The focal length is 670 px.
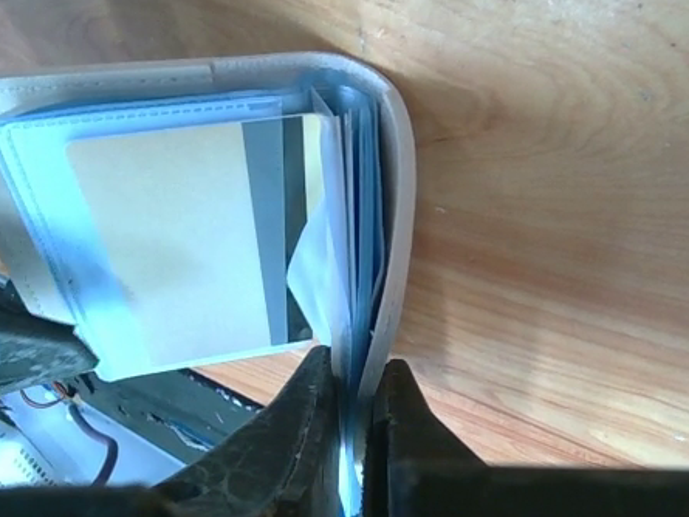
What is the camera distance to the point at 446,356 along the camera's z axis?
190mm

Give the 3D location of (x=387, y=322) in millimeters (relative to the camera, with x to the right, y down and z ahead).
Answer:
(9, 12, 128)

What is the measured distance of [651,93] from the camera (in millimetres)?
107

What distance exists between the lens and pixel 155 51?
0.185 m

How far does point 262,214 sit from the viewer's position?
0.148m

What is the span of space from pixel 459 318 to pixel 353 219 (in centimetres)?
5.7

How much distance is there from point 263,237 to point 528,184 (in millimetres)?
59

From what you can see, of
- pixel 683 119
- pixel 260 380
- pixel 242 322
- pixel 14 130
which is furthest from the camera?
pixel 260 380

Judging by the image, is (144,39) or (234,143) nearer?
(234,143)

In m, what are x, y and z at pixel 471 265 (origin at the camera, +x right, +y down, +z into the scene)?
(0.031, 0.002, 0.160)

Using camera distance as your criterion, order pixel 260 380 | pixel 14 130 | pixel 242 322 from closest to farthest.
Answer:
pixel 14 130
pixel 242 322
pixel 260 380

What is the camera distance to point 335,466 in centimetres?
11.3

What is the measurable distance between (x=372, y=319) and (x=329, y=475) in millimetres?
33

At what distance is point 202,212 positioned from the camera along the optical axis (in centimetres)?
14.7

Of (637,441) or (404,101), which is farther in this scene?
(637,441)

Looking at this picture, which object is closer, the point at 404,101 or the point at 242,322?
the point at 404,101

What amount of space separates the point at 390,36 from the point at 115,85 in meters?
0.054

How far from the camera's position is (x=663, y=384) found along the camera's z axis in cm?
14.4

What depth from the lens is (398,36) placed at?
132 mm

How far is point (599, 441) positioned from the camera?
0.171m

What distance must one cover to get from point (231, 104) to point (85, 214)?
0.135 feet

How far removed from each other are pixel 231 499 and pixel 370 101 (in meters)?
0.089

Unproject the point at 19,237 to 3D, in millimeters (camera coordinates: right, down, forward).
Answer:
(-71, -4, 151)
